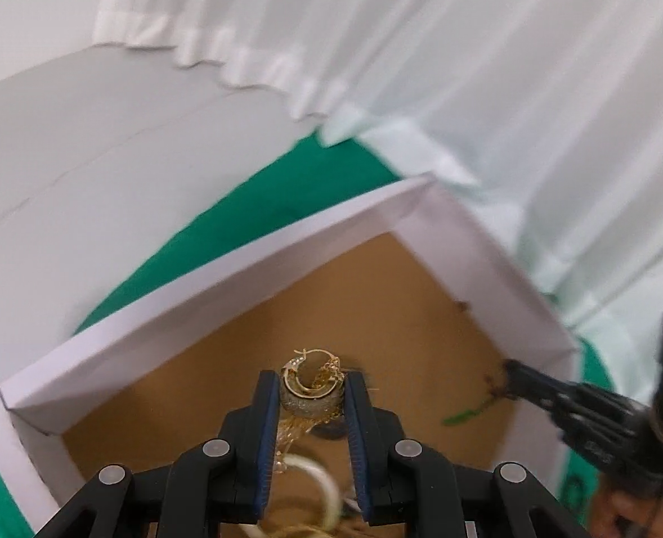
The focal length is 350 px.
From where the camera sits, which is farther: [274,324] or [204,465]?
[274,324]

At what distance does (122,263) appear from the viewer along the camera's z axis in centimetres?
26.8

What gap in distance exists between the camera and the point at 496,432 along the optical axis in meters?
0.332

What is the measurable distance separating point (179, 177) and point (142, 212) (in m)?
0.075

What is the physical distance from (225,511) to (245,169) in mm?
421

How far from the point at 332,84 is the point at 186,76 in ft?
0.906

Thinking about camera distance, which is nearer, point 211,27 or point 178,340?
point 178,340

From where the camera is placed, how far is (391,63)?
440 mm

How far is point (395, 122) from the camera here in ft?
1.789

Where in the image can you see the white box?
(198,308)

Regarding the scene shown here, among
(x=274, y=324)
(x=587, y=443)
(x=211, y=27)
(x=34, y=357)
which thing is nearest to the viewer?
(x=587, y=443)

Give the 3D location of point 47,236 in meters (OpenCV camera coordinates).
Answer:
(-0.262, -0.036, 0.243)

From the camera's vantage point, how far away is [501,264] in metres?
0.383

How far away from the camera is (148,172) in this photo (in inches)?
13.77

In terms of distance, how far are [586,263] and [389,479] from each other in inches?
25.93

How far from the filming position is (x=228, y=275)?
0.618 feet

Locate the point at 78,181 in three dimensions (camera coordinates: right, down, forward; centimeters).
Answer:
(-27.1, -10.1, 29.5)

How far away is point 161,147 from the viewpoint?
386 millimetres
